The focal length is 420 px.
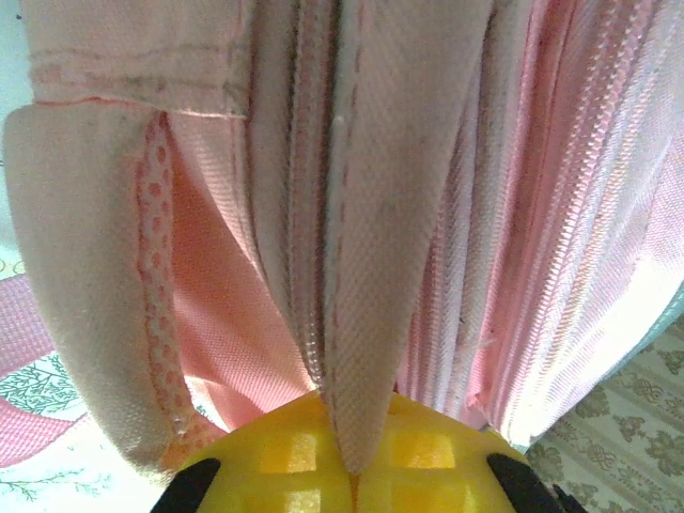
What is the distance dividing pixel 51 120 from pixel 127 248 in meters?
0.029

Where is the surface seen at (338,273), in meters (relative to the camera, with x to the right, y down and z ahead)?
(-0.001, 0.003, 0.072)

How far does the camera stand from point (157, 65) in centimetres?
7.5

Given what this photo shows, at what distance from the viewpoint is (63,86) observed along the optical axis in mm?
81

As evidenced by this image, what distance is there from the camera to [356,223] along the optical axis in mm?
69

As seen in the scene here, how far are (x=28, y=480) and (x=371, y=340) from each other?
0.732 ft

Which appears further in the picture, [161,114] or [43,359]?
[43,359]

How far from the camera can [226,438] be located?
7.0cm

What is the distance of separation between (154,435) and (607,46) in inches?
5.04

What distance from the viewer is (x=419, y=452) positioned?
7.0cm

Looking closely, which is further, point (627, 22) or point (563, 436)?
point (563, 436)

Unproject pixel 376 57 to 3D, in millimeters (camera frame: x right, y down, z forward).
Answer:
(5, -30, 62)

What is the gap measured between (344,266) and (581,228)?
6.6 cm

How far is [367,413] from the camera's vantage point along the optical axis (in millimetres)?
73

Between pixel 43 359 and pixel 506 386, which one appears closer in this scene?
pixel 506 386

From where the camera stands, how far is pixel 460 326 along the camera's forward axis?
106 mm

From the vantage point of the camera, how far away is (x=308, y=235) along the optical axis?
76 mm
